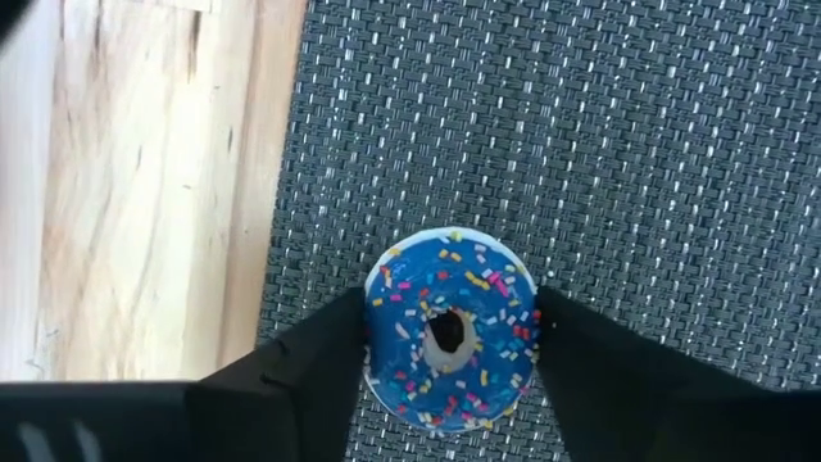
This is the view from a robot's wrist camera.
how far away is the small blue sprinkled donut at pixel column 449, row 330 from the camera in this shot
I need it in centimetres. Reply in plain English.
The z-distance from the camera to the small blue sprinkled donut at pixel column 449, row 330 is 9.5 centimetres.
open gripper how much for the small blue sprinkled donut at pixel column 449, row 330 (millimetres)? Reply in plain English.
The real width of the small blue sprinkled donut at pixel column 449, row 330 is roughly 38 millimetres.
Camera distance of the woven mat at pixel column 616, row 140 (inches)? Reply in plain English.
The estimated depth of the woven mat at pixel column 616, row 140 from the camera is 4.0 inches.
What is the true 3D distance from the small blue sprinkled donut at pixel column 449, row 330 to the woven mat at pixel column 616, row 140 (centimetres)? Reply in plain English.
The 3D distance between the small blue sprinkled donut at pixel column 449, row 330 and the woven mat at pixel column 616, row 140 comes to 6.2 centimetres.
